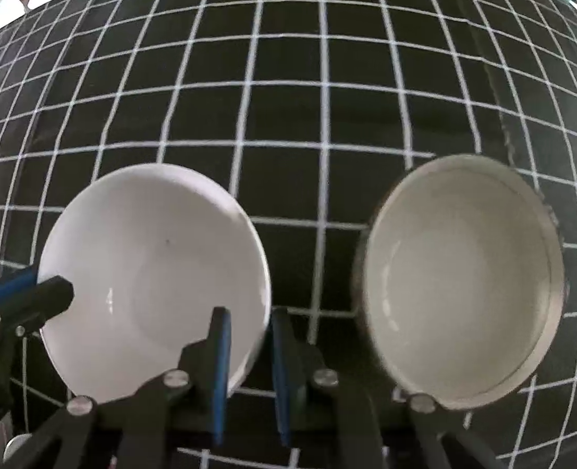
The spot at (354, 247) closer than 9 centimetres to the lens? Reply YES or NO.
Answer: NO
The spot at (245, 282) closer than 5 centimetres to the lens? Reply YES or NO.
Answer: NO
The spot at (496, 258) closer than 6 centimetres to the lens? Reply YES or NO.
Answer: NO
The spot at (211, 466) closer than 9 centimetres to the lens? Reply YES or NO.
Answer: NO
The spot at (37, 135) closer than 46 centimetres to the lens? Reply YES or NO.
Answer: YES
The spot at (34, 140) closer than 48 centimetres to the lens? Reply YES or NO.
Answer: YES
